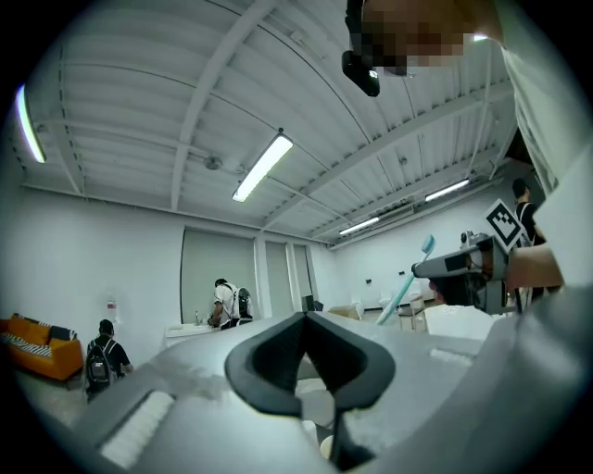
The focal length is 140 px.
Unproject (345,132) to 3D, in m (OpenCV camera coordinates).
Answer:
(0.568, -1.299, 1.432)

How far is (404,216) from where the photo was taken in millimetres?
3295

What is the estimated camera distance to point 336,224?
3.684 m

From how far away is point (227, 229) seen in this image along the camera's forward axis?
2.798m

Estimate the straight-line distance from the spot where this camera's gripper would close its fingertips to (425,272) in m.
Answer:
0.192

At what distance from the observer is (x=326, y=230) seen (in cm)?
388.5

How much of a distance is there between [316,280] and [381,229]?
97.97 inches

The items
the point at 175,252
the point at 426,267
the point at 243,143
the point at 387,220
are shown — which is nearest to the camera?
the point at 426,267

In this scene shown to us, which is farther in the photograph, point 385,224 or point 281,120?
point 385,224

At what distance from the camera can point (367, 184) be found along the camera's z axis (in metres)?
2.458

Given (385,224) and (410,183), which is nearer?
(410,183)

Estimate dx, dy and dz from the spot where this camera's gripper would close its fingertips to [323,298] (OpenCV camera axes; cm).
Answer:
(74.1, 176.0, 386.0)

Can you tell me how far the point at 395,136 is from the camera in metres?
1.337

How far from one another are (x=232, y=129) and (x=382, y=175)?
97.09 inches

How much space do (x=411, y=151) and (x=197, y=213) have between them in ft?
12.597

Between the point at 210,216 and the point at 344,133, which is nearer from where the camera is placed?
the point at 344,133

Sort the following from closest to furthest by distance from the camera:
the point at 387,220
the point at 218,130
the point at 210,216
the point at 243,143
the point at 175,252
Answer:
the point at 218,130, the point at 243,143, the point at 175,252, the point at 210,216, the point at 387,220

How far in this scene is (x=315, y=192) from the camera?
87.50 inches

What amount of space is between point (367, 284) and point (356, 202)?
2721 mm

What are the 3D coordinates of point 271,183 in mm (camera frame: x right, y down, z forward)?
(-437, -890, 2165)

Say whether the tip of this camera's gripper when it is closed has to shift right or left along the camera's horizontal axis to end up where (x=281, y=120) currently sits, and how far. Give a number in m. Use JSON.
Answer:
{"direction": "left", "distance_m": 0.197}

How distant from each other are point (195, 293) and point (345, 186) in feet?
11.006

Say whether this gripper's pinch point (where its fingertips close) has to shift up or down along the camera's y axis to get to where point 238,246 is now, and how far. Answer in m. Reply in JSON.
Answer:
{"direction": "down", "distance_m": 0.136}

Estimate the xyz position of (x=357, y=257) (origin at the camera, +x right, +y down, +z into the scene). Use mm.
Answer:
(1961, 659, 4477)

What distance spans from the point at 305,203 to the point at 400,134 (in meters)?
2.001

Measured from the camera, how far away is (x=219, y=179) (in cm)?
185.0

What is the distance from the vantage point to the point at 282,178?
209.2cm
